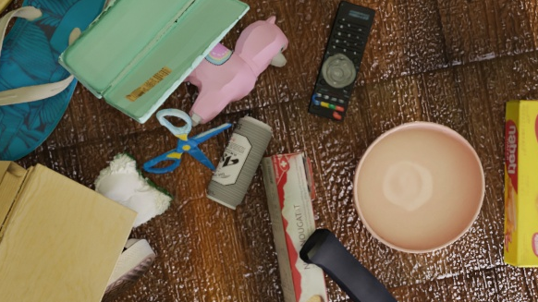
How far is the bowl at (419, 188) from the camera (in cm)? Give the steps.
Opposite edges: (419, 121), (419, 253)
Real span across the line of sight ≈ 15.5 cm
Span in pixels = 253 - 121 = 132 px
Focal length ≈ 850 px
Distance from the camera = focal length · real span / span in pixels = 850 · 15.5 / 132 = 99.8 cm
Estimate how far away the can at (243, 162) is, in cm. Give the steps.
Opposite edges: (258, 120), (220, 204)
Real span across the line of sight ≈ 11.0 cm
Span in pixels = √((258 - 220)² + (204 - 120)²) = 92 px
Distance from the camera = focal length · real span / span in pixels = 850 · 11.0 / 92 = 101.6 cm
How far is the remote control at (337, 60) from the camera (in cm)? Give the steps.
Opposite edges: (357, 5), (325, 117)
Real span across the line of sight ≈ 14.2 cm
Span in pixels = √((357 - 325)² + (117 - 5)²) = 116 px
Distance from the camera = focal length · real span / span in pixels = 850 · 14.2 / 116 = 104.1 cm
